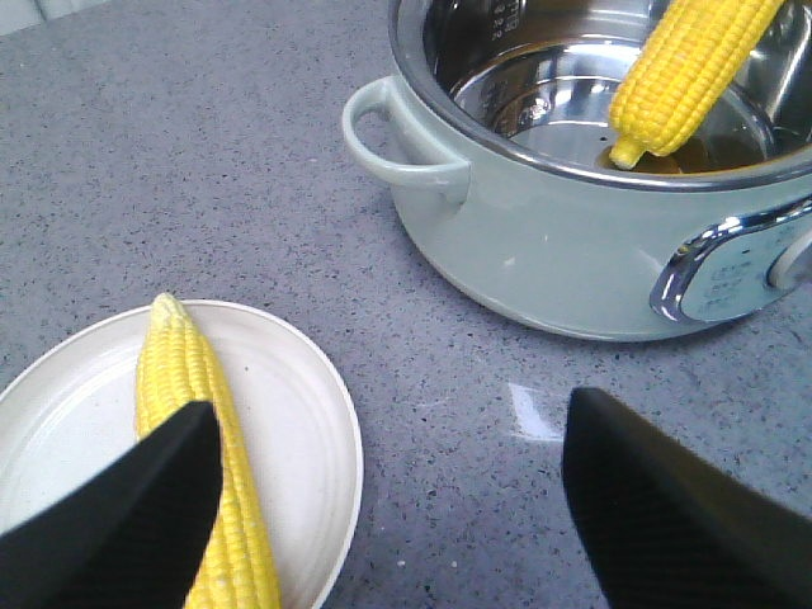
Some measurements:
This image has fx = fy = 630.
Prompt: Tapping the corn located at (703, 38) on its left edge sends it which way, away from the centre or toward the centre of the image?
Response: away from the centre

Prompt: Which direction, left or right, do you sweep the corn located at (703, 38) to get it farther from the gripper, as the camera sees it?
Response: right

